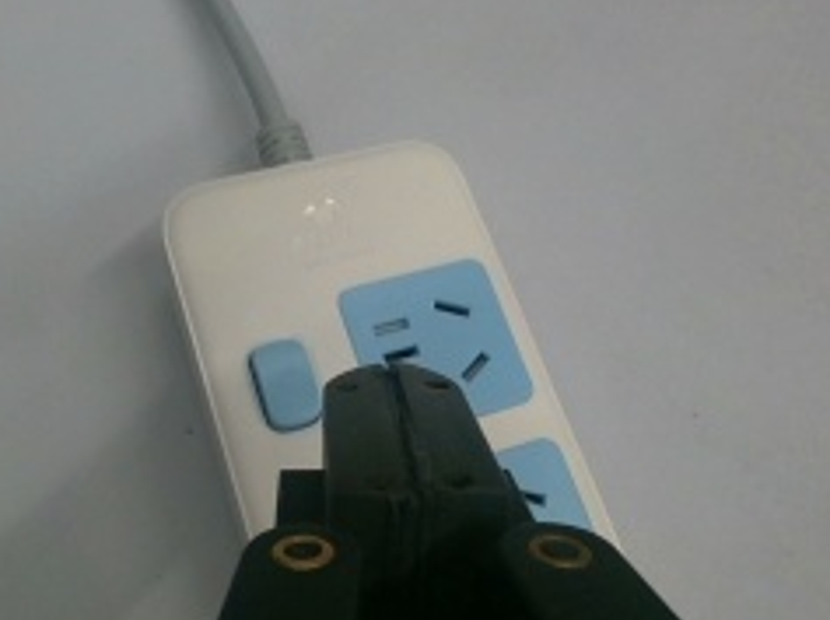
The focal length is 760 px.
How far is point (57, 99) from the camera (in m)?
0.20
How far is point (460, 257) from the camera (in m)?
0.17
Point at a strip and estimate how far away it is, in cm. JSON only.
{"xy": [344, 250], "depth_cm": 16.6}
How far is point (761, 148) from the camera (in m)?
0.22
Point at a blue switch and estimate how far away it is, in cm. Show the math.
Position in the image: (278, 383)
Edges: (274, 340), (296, 429)
Apparent span = sqrt((296 - 274)^2 + (429 - 340)^2) = 92 px
True span: about 1.9 cm
Distance = focal length * true span / apparent span = 760 * 1.9 / 92 = 15.7 cm
